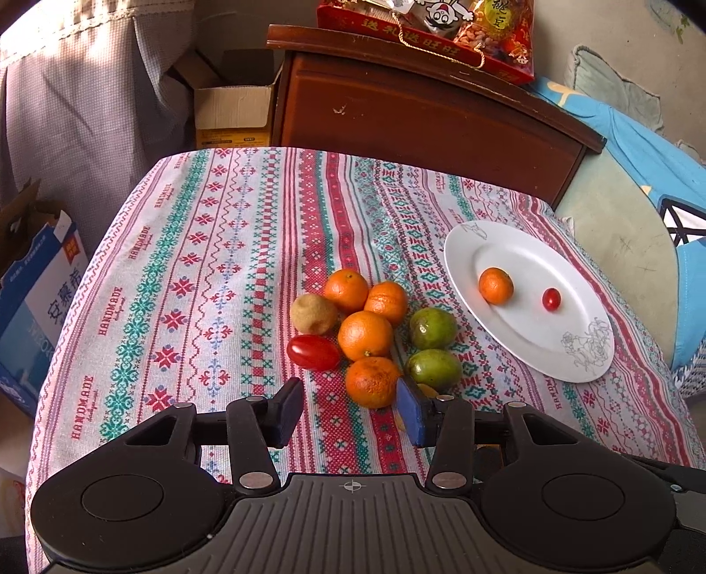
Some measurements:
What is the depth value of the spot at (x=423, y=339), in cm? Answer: Approximately 20.4 cm.
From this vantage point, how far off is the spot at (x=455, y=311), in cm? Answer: It's 24.9 cm away.
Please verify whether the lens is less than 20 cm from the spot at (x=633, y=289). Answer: nope
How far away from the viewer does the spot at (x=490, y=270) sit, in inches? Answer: 9.8 in.
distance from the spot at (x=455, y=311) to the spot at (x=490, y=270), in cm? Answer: Approximately 4.6 cm.
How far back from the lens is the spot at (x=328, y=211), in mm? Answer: Roughly 305 mm from the viewpoint.
